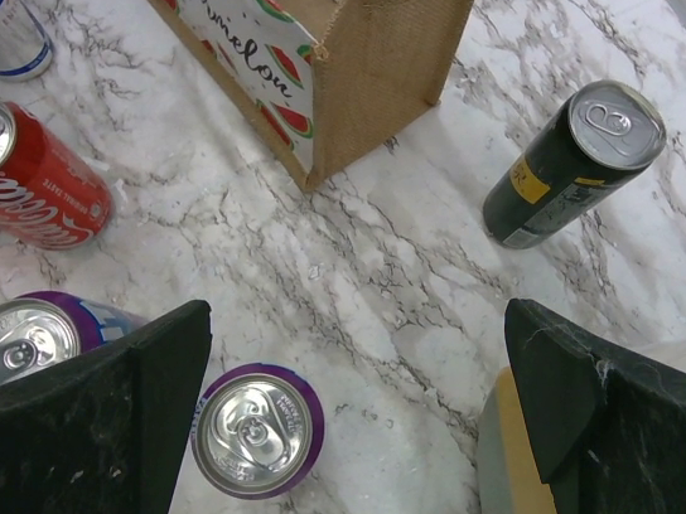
Q1. Ignore everything else; how wide is the drink can at (607, 135) (inches)? Use a full sentence.
A1. A gripper closing on the drink can at (607, 135) needs an opening of about 2.1 in.

Q2. I want to know how far the drink can at (607, 135) is from the purple can at (34, 330). Answer in inches. Use a full sentence.
A2. The distance from the drink can at (607, 135) to the purple can at (34, 330) is 11.9 in.

Q3. Can you estimate how far the canvas bag at (329, 76) is from the red beverage can at (38, 192) (inches)? Use a full sentence.
A3. As the crow flies, the red beverage can at (38, 192) to the canvas bag at (329, 76) is 6.9 in.

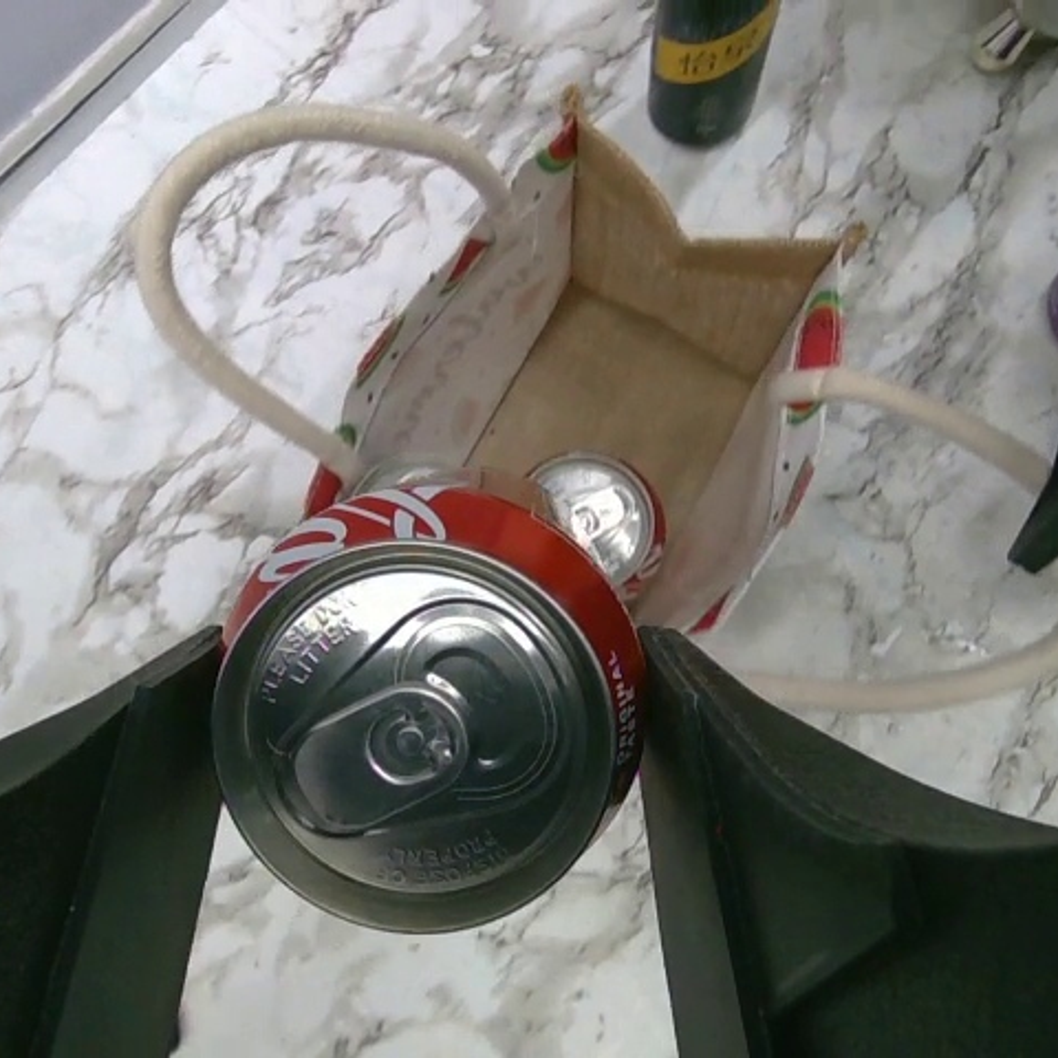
Q4. Ignore everything else; how wide is the red cola can at (428, 695) (inches)? Use a full sentence.
A4. A gripper closing on the red cola can at (428, 695) needs an opening of about 2.4 in.

Q5. I want to know how far the red cola can at (428, 695) is from the dark bottle at (713, 42). Answer in inches. Use a full sentence.
A5. The distance from the red cola can at (428, 695) to the dark bottle at (713, 42) is 15.1 in.

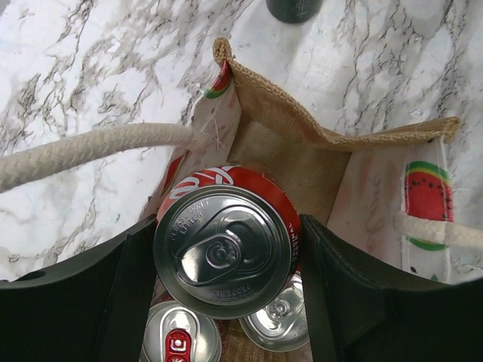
Q6. I want to know how far the canvas bag at (245, 122) is from the dark bottle at (292, 11). Answer in inches. Use a full sentence.
A6. The distance from the canvas bag at (245, 122) to the dark bottle at (292, 11) is 4.2 in.

